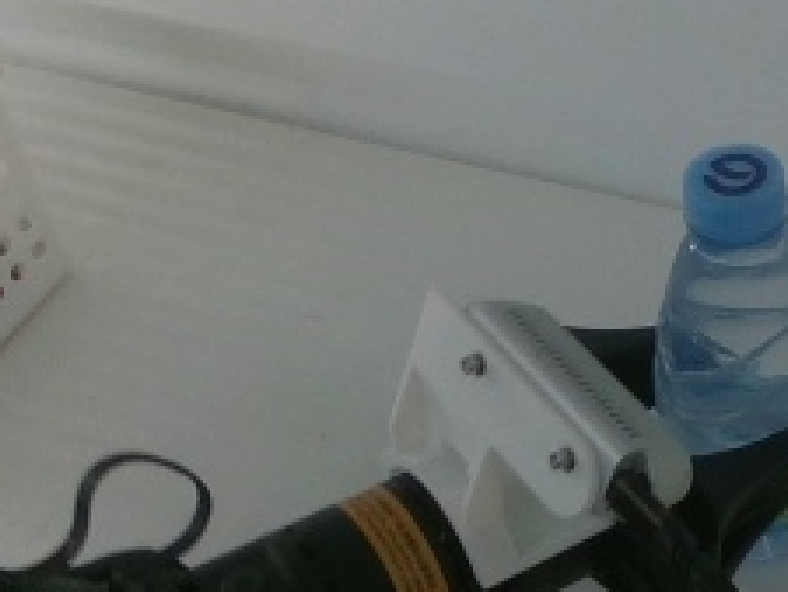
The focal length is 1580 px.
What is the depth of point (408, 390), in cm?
47.6
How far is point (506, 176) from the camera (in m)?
0.763
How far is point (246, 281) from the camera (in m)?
0.729
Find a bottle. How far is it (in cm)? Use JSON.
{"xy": [751, 359], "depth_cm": 49.2}
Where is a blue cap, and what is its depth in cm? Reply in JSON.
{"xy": [733, 180], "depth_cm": 45.7}
